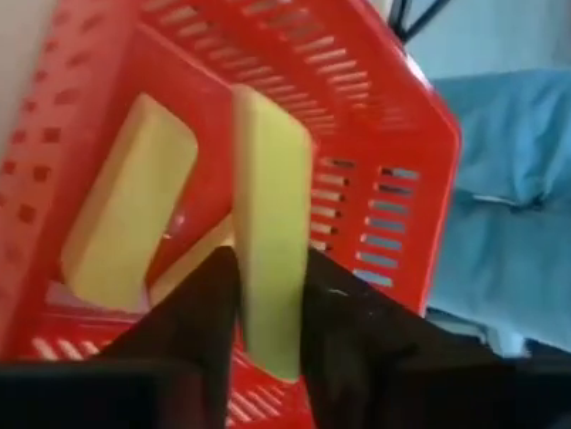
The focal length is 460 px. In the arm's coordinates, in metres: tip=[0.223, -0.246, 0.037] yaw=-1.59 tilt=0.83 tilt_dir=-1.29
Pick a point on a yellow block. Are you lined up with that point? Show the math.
Yellow block: at (272, 240)
Spot straight below the gripper: (165, 235)
Gap right in the image: about -0.019 m (measured in the arm's xy plane; from this camera angle, the point appears right of the landing spot)
Gap up in the image: about 0.012 m
Image right, in the arm's axes = (cos(yaw), sin(yaw)) = (cos(-1.59), sin(-1.59)) = (-0.019, -1.000)
Image up, in the arm's axes = (-sin(yaw), cos(yaw)) = (1.000, -0.019)
Move = gap right * image right + gap up * image up = -0.019 * (-0.019, -1.000) + 0.012 * (1.000, -0.019) = (0.012, 0.019) m
Target = tip + move = (0.223, -0.246) + (0.012, 0.019) = (0.235, -0.227) m
Length of the move = sqrt(0.012^2 + 0.019^2) = 0.022 m
Lined up (within 0.02 m)? 0.022 >= 0.02, so no
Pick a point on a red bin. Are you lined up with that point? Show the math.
Red bin: at (362, 134)
Spot straight below the gripper: (165, 235)
Gap right in the image: about 0.096 m
Gap up in the image: about 0.028 m
Image right, in the arm's axes = (cos(yaw), sin(yaw)) = (cos(-1.59), sin(-1.59)) = (-0.019, -1.000)
Image up, in the arm's axes = (-sin(yaw), cos(yaw)) = (1.000, -0.019)
Move = gap right * image right + gap up * image up = 0.096 * (-0.019, -1.000) + 0.028 * (1.000, -0.019) = (0.026, -0.097) m
Target = tip + move = (0.223, -0.246) + (0.026, -0.097) = (0.249, -0.343) m
Length of the move = sqrt(0.026^2 + (-0.097)^2) = 0.100 m
Lined up (within 0.02 m)? 0.100 >= 0.02, so no
